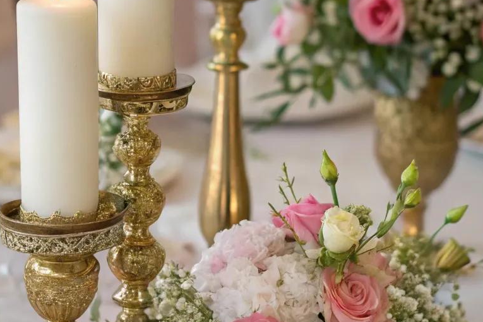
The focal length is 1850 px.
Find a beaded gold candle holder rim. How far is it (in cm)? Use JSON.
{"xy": [63, 229], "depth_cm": 144.6}
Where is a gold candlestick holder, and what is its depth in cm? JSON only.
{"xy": [137, 216], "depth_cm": 156.9}
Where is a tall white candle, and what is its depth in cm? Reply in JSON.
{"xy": [57, 101], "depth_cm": 146.6}
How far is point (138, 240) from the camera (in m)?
1.579
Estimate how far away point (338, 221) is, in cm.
149.6
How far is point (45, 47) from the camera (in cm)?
145.0
